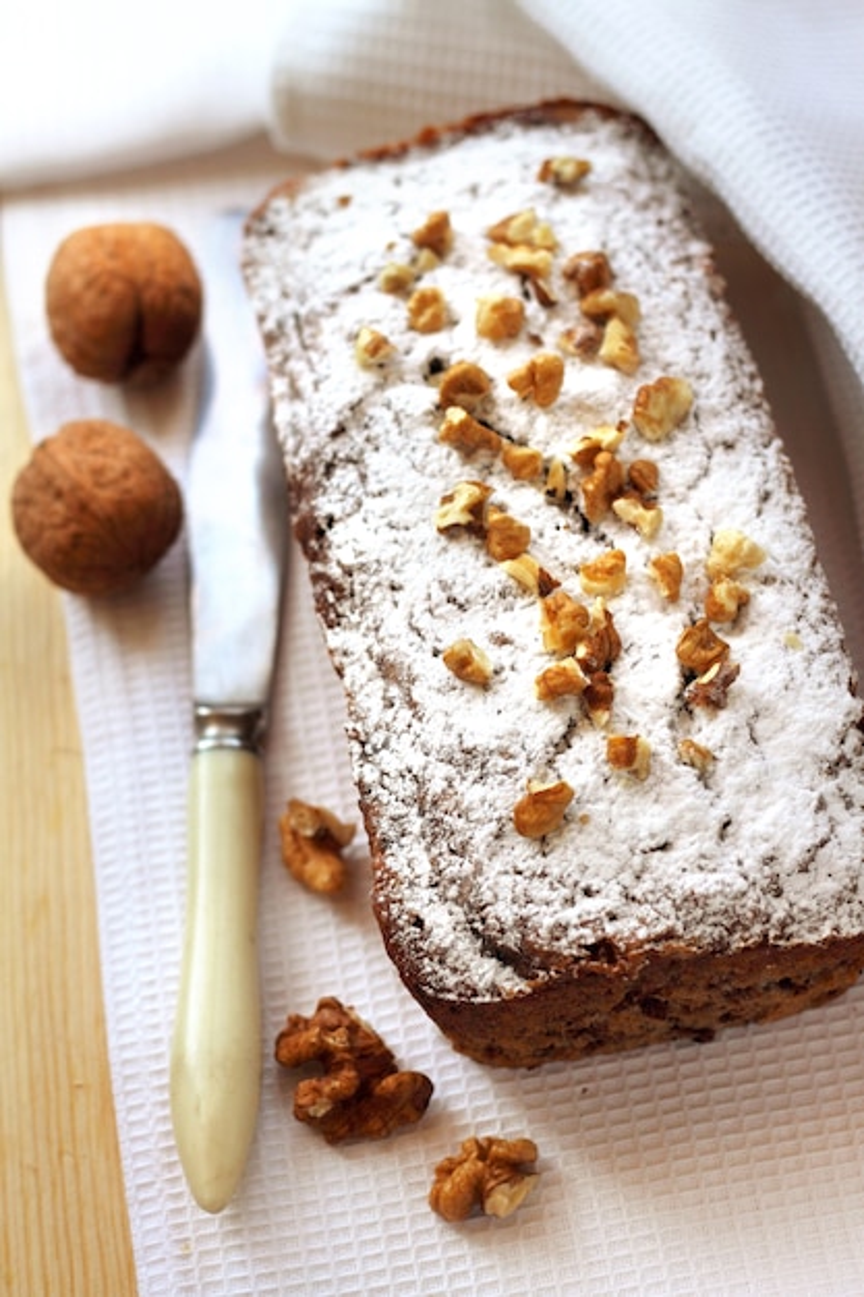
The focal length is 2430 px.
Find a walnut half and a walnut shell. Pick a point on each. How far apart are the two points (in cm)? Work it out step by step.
Walnut half: at (349, 1076), depth ≈ 47.8 cm
Walnut shell: at (96, 508), depth ≈ 51.9 cm
Gap in the image plane ≈ 12.7 cm
Depth gap = 51.9 - 47.8 = 4.1 cm
Straight-line distance = sqrt(gap in the image plane^2 + depth gap^2) = sqrt(12.7^2 + 4.1^2) = 13.3 cm
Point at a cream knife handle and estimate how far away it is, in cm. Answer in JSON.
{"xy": [220, 978], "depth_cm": 48.7}
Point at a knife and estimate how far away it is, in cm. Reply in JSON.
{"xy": [228, 728], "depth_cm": 51.8}
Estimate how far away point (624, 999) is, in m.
0.462
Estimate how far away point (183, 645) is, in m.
0.538
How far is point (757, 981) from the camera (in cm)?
46.2
